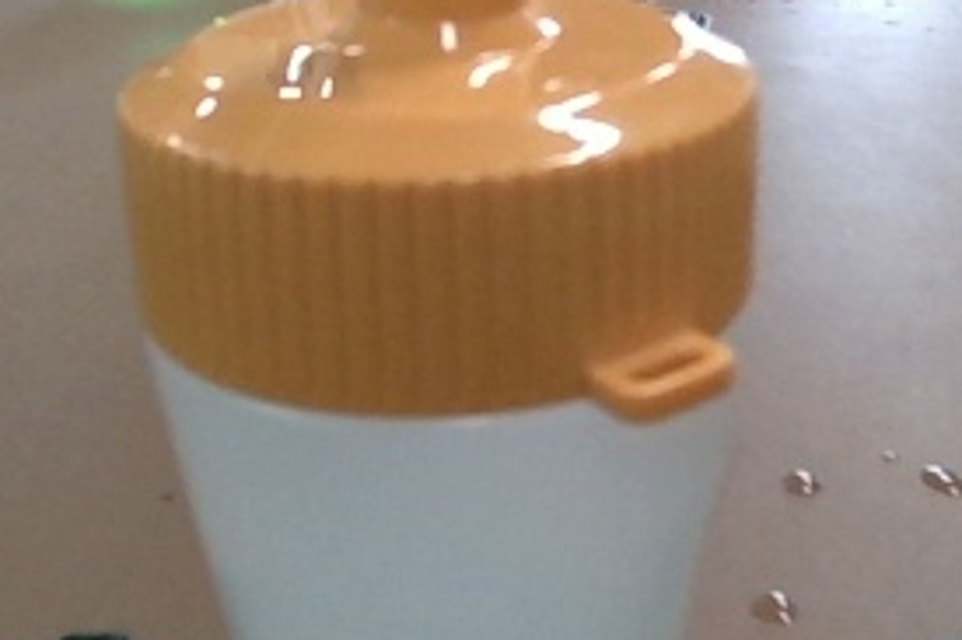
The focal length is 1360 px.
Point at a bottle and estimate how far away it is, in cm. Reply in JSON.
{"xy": [446, 194], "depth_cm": 9.6}
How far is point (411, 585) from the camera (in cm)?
10.9
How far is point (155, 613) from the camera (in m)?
0.285
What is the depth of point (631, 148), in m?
0.100
